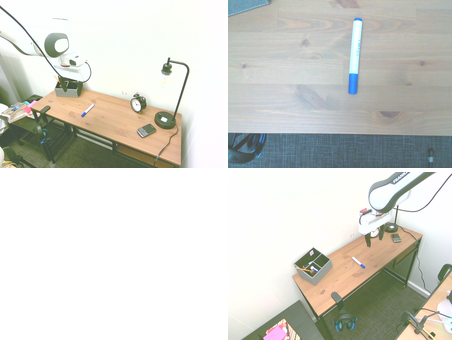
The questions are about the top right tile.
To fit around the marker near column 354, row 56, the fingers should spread 1.5 cm.
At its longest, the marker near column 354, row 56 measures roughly 13.0 cm.
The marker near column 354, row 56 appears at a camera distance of 35.9 cm.
